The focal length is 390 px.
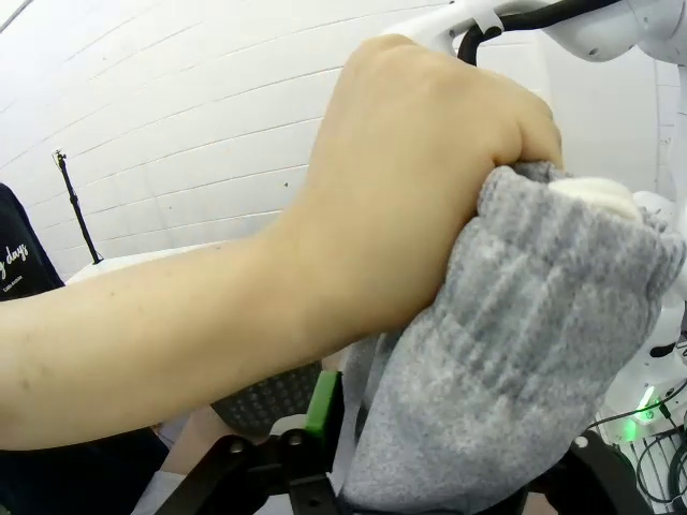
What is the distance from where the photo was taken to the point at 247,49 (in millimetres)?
1522

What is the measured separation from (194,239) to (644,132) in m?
2.283

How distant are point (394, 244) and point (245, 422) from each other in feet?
1.732

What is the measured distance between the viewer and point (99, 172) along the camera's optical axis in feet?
6.268

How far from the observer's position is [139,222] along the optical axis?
201.0cm

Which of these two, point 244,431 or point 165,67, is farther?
point 165,67

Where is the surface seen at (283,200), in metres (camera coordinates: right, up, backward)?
(-0.273, 0.290, -1.784)

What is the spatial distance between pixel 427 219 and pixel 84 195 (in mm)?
2528

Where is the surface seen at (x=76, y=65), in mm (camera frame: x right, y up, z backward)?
(-1509, 1115, -1627)

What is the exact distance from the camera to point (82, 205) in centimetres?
203.8

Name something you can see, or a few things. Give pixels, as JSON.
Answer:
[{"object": "cloth", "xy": [515, 355]}]

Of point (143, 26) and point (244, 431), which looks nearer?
point (244, 431)

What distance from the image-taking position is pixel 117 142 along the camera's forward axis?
180.8 cm

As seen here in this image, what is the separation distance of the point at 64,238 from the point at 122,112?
109.0 cm

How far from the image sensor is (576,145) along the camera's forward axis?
1.391m

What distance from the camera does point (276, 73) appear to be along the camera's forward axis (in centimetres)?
155.4

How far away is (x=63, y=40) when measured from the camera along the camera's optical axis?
1551 mm
